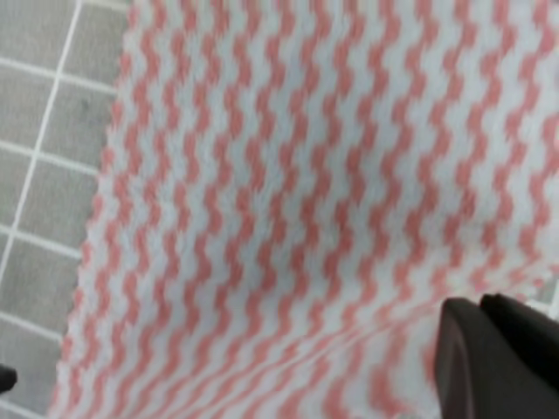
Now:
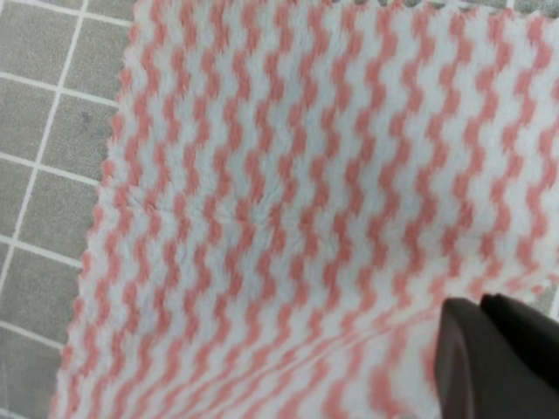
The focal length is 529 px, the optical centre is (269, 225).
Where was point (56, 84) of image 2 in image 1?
[55, 70]
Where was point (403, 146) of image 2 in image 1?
[406, 132]
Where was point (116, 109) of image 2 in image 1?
[115, 96]
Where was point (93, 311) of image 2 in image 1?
[93, 301]
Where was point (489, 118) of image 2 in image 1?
[493, 103]
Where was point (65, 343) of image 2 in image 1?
[64, 334]
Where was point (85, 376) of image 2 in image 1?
[86, 368]
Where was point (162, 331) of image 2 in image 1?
[163, 322]
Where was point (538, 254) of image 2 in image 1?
[540, 243]
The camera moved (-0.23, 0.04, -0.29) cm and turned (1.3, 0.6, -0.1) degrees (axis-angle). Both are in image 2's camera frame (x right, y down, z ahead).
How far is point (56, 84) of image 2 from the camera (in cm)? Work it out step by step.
In image 1: (55, 70)
Lens distortion: small
Corrected for the turn = (55, 70) rotated by (-1.3, -0.6, 0.1) degrees = (50, 82)
Disparity in x = 50 − 56 = -6 px, too small to triangulate
Depth by eye ≈ 26.4 cm
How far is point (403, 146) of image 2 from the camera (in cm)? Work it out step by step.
In image 1: (406, 132)
Lens distortion: small
Corrected for the turn = (406, 132) rotated by (-1.3, -0.6, 0.1) degrees = (400, 145)
Disparity in x = 400 − 403 = -3 px, too small to triangulate
Depth by eye ≈ 22.5 cm
